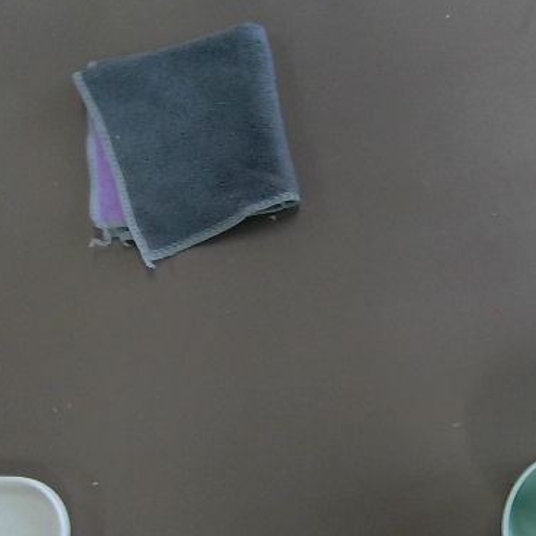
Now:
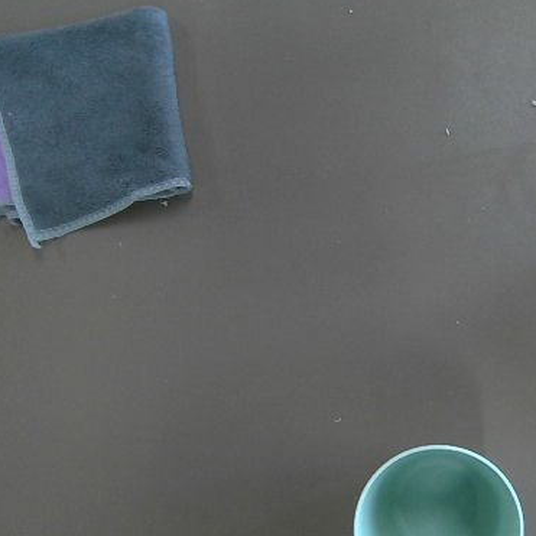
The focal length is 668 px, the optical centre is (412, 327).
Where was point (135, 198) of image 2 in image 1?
[246, 214]
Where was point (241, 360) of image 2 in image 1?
[357, 368]
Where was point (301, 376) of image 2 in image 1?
[417, 382]
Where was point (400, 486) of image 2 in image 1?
[526, 488]
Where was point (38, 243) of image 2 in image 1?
[152, 262]
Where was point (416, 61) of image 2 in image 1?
[514, 63]
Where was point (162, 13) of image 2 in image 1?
[262, 30]
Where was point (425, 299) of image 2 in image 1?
out of view
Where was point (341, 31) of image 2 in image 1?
[437, 37]
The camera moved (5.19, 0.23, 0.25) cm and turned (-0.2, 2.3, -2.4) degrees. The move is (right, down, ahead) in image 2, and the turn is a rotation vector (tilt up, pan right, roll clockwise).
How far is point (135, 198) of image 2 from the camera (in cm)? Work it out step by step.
Same point in image 1: (246, 214)
Lens distortion: small
With the camera's turn undone = (246, 214) rotated by (0.2, -2.3, 2.4) degrees = (222, 203)
Parallax in x = 222 - 135 = 87 px
Pixels from centre = 222 - 412 = -190 px
Depth = (focal length * move right - pixels from centre * move ahead) / parallax = (668 * 5.19 - (-190) * 0.25) / 87 = (3466.92 - (-47.5)) / 87 = 3514.42 / 87 = 40.4 cm
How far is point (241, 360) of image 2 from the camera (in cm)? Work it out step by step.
Same point in image 1: (357, 368)
Lens distortion: small
With the camera's turn undone = (357, 368) rotated by (0.2, -2.3, 2.4) degrees = (328, 363)
Parallax in x = 328 - 241 = 87 px
Pixels from centre = 328 - 412 = -84 px
Depth = (focal length * move right - pixels from centre * move ahead) / parallax = (668 * 5.19 - (-84) * 0.25) / 87 = (3466.92 - (-21)) / 87 = 3487.92 / 87 = 40.1 cm
